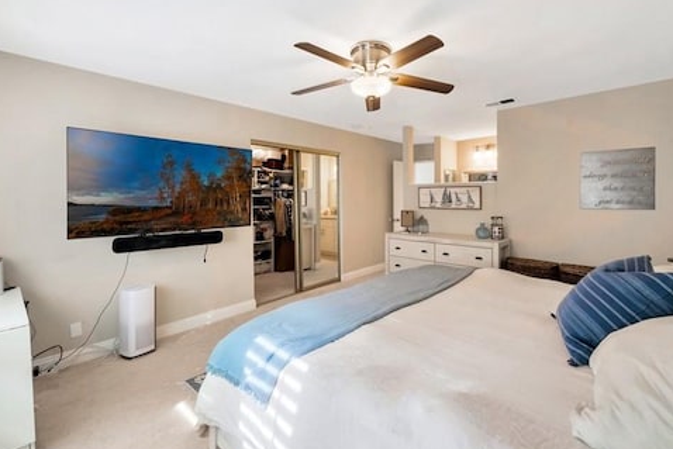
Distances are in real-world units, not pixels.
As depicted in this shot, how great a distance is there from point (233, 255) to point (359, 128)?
2.60 m

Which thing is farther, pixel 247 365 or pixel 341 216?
pixel 341 216

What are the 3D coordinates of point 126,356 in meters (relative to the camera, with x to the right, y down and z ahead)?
(-1.71, 1.09, 3.01)

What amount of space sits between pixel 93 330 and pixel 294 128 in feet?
9.55

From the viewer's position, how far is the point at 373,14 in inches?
69.4

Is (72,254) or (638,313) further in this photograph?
(72,254)

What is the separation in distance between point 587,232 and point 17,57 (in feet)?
16.8

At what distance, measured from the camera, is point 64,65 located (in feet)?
9.09

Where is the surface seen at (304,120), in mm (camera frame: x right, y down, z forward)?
(-384, -1421, 4371)

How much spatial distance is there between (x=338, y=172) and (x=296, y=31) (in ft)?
10.00

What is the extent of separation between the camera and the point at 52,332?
289 cm

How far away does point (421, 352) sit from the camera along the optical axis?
4.35ft

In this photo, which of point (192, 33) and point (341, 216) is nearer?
point (192, 33)

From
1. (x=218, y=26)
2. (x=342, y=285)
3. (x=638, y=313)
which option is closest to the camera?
(x=638, y=313)

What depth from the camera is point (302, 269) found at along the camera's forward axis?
4.71 m

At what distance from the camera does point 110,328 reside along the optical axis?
314 centimetres

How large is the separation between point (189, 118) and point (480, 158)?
4925 mm

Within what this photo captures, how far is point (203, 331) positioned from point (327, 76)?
276 cm

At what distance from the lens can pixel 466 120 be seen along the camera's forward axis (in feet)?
13.9

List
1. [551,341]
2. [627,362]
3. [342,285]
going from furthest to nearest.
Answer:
[342,285] > [551,341] > [627,362]

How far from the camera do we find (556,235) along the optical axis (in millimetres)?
3280

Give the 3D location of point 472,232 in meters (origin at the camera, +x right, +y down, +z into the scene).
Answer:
(1.84, 0.10, 4.10)

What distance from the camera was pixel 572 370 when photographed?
3.66ft
